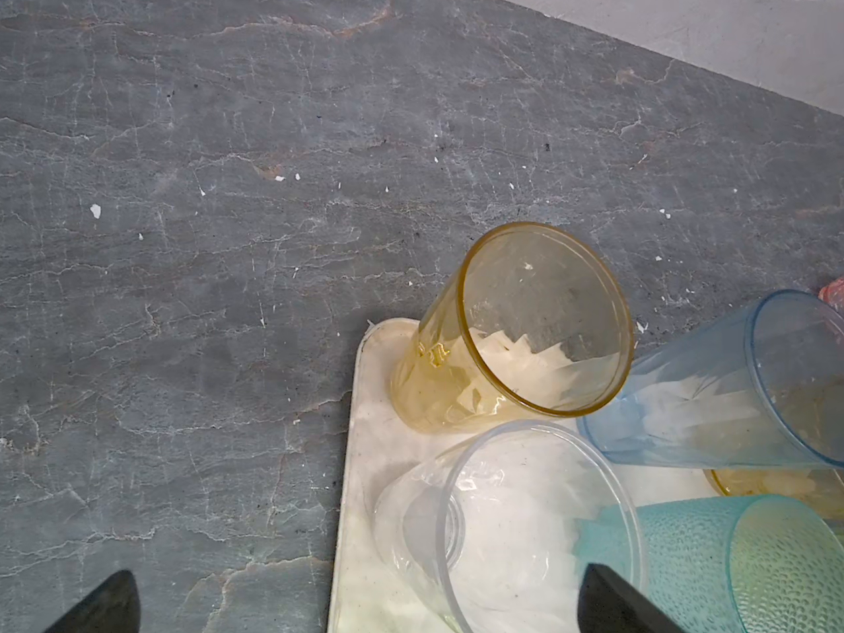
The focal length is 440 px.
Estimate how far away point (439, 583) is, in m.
0.152
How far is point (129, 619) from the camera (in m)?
0.092
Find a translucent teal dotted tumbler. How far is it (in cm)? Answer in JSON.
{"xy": [751, 573], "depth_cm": 20.5}
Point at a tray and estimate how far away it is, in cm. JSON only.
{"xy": [382, 628], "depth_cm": 26.7}
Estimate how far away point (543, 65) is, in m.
0.457
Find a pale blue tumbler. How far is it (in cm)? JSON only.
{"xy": [765, 392], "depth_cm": 20.5}
